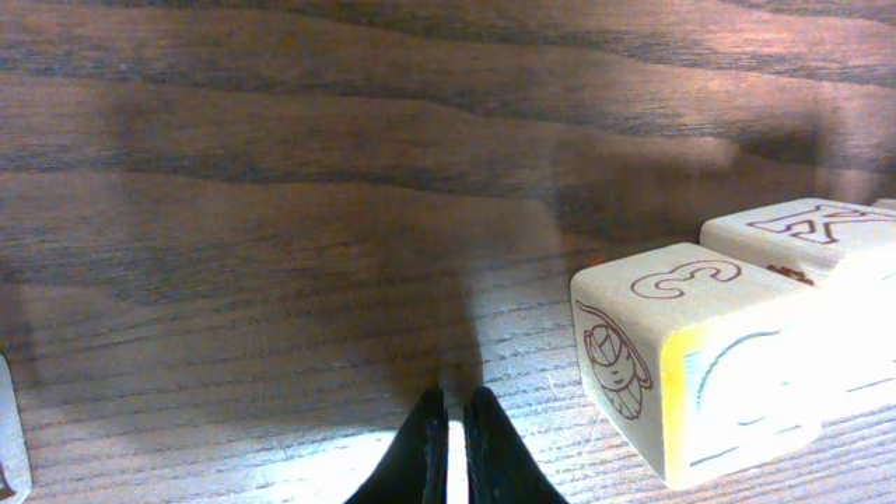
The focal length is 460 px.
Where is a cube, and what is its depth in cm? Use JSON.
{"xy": [697, 384], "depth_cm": 7.0}
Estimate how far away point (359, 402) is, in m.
0.093
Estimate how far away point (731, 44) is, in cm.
8.8
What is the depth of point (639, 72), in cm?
8.6
